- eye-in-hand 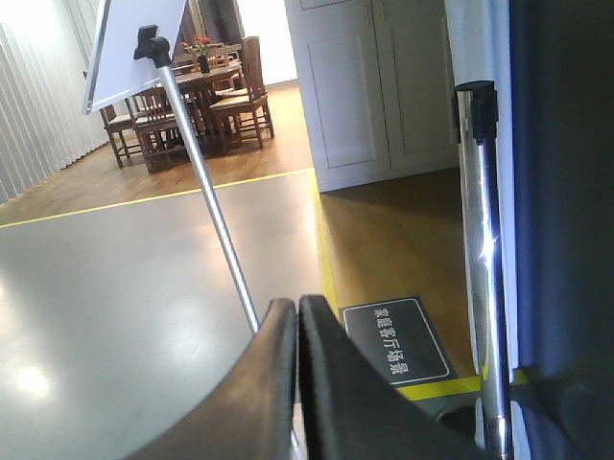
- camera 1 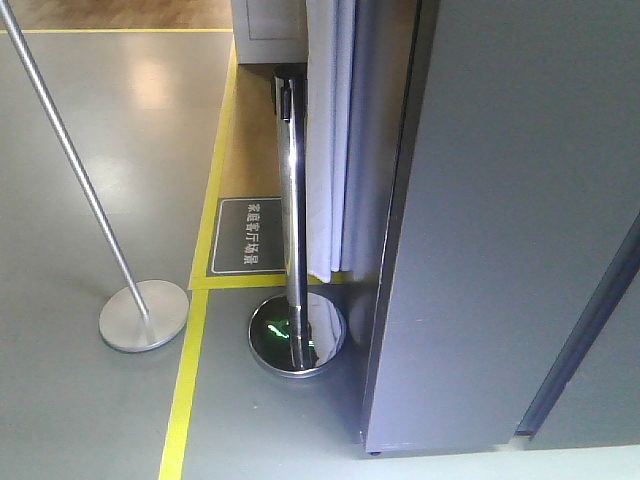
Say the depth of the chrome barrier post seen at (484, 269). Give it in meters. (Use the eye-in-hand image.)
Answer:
0.88 m
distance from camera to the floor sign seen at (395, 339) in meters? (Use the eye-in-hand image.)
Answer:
1.59 m
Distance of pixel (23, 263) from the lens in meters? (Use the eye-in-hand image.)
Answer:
2.95 m
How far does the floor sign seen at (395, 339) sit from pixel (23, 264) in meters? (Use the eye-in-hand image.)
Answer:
2.41 m
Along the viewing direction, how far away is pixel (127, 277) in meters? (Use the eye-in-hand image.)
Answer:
2.42 m
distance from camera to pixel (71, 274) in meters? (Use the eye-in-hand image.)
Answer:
2.61 m
